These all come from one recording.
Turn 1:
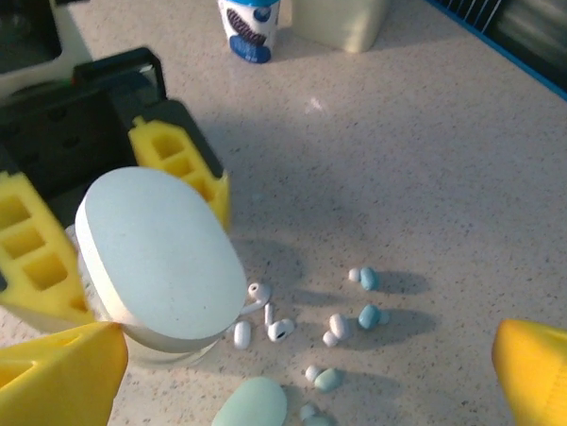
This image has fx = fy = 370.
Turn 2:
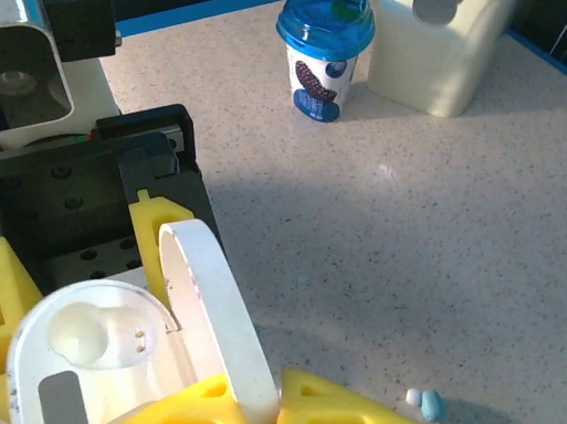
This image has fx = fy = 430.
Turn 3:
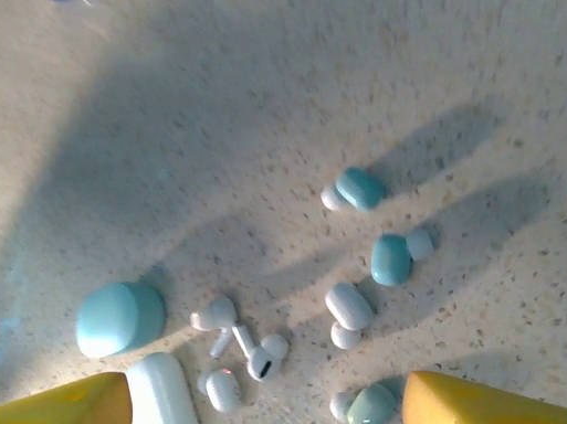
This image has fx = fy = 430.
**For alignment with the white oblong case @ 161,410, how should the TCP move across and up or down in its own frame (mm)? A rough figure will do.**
53 mm left, then 108 mm down.

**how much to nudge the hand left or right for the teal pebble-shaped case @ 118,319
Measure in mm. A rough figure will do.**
81 mm left.

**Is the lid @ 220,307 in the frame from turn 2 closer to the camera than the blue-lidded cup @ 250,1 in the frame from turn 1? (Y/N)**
Y.

